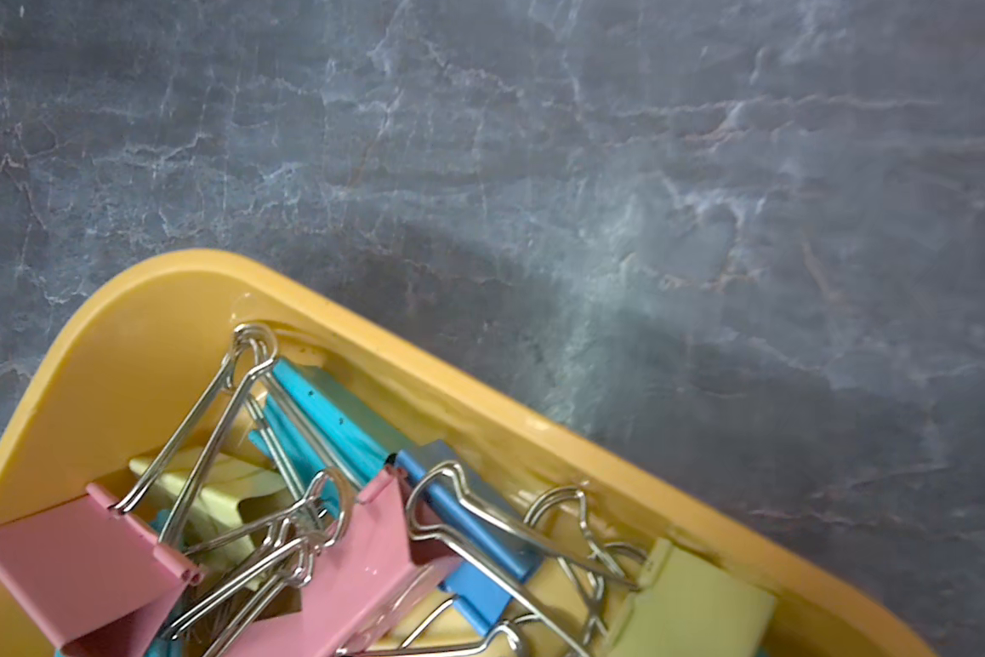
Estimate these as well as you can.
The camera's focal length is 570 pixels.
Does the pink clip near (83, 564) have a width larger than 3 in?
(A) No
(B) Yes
A

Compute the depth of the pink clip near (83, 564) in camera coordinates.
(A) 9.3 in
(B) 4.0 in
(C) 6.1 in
C

